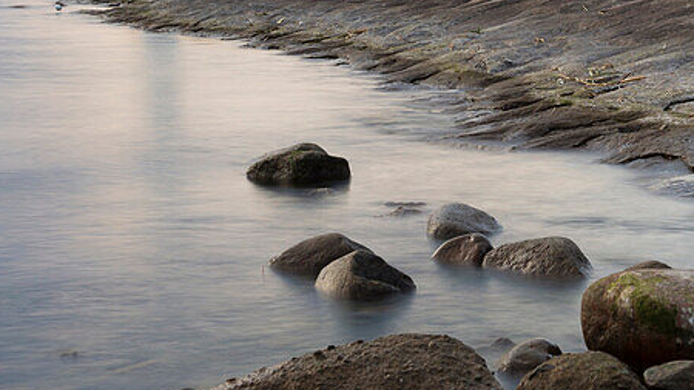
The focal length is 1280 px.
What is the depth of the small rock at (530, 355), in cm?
700.8
